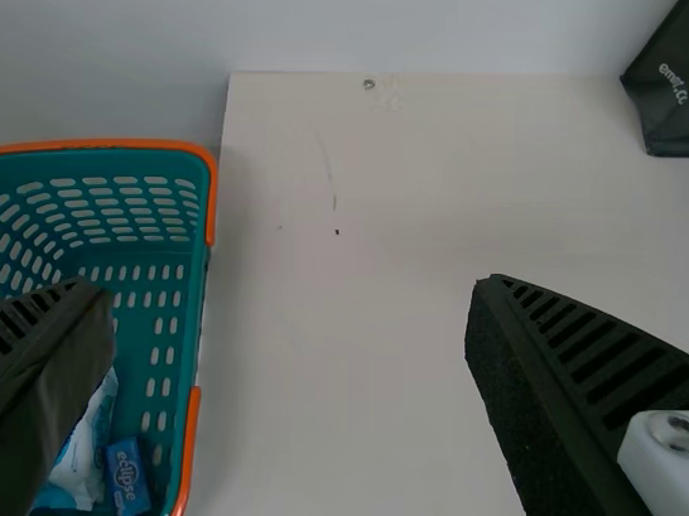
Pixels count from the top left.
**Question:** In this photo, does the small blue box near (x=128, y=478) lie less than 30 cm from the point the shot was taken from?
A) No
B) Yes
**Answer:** A) No

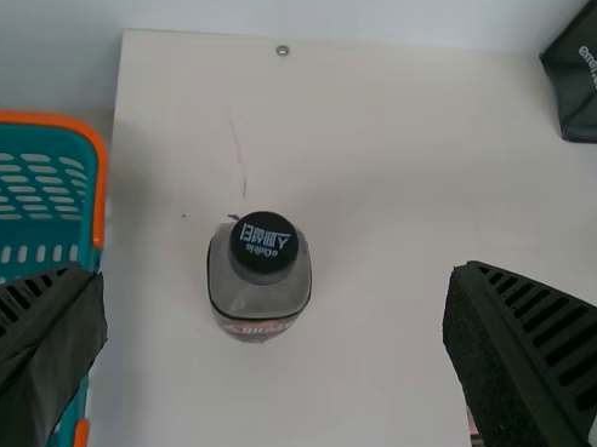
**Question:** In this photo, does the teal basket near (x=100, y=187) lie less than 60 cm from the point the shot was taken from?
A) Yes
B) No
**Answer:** A) Yes

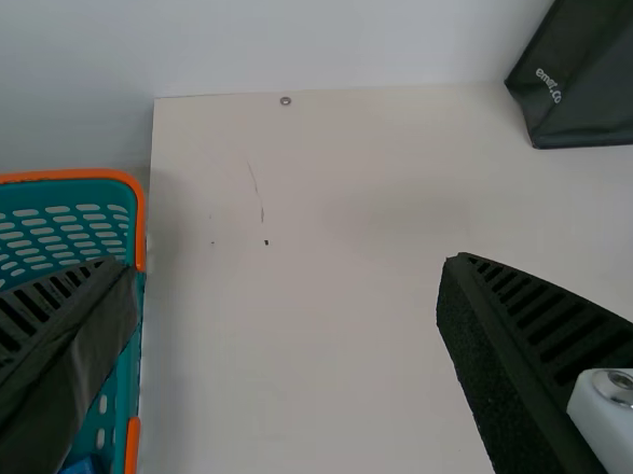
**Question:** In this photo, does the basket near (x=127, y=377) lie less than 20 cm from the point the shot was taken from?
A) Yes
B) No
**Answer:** B) No

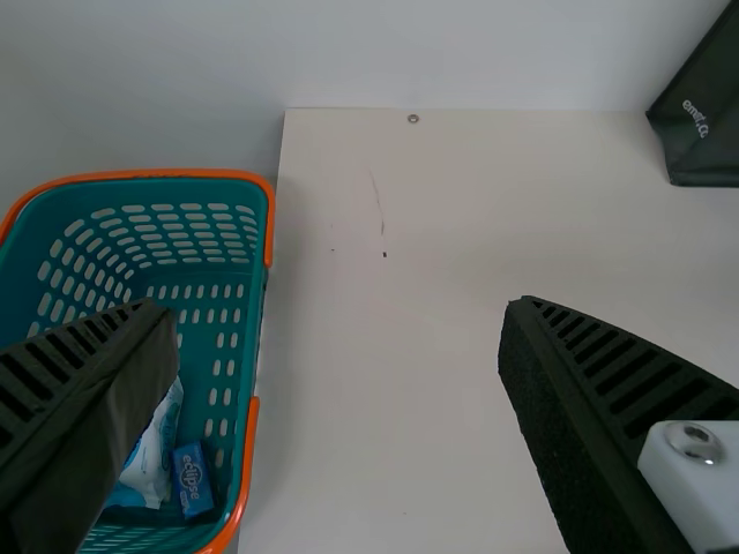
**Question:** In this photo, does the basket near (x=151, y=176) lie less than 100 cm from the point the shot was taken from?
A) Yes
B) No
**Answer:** A) Yes

